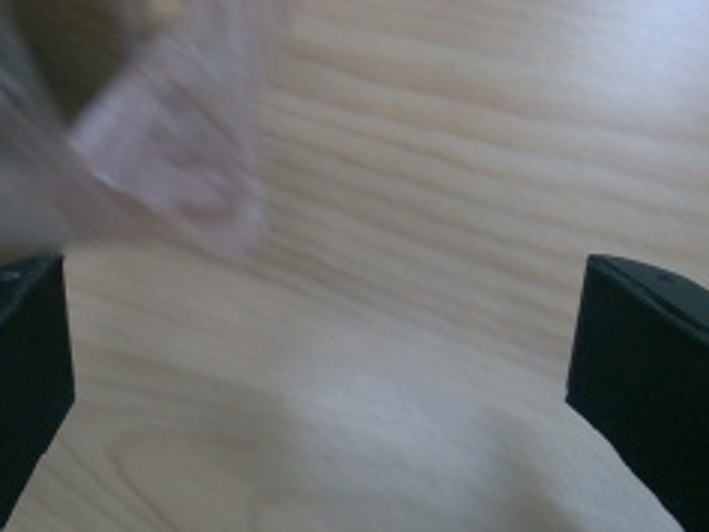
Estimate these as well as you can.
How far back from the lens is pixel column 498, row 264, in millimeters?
146 mm.
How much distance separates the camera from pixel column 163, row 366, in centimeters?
13.3 cm.
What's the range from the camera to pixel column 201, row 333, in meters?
0.137 m.
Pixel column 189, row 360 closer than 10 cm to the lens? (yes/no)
No.
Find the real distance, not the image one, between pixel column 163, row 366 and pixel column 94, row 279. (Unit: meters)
0.028 m.
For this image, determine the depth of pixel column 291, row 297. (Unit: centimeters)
14.2 cm.
